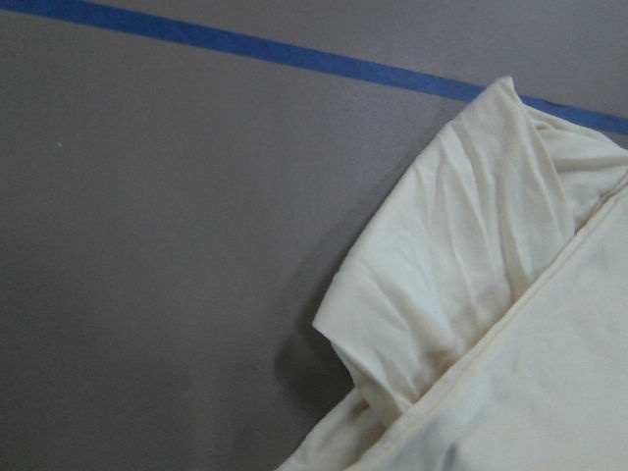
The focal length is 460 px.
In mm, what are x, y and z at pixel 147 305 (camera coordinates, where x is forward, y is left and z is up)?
(155, 57, -23)

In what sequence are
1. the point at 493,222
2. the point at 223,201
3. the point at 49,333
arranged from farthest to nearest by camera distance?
the point at 493,222 > the point at 223,201 > the point at 49,333

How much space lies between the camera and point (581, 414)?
0.188 metres

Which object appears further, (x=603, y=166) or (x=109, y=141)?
(x=603, y=166)

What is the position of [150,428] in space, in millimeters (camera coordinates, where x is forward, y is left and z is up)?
(147, 53, -61)

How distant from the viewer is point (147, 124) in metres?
0.168

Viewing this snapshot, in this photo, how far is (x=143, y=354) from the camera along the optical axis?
0.496 feet

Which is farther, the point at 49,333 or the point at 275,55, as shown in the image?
the point at 275,55

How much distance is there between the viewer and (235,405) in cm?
15.5

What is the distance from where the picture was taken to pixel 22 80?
0.522 ft

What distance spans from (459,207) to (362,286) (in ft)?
0.206

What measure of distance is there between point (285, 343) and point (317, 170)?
0.226 feet

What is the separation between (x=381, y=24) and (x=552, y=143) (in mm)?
97

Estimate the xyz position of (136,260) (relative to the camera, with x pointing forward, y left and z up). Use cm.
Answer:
(15.7, 6.1, -0.8)

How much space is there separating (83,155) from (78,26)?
0.166 feet

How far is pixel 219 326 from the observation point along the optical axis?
0.160 metres

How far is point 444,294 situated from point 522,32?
0.475ft

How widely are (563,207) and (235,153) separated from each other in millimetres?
143

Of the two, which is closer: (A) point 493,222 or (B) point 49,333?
(B) point 49,333

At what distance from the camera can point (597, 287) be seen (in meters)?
0.205

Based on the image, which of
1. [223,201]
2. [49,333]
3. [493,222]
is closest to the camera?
[49,333]

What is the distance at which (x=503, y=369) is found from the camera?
182mm

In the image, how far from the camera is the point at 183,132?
0.562 feet
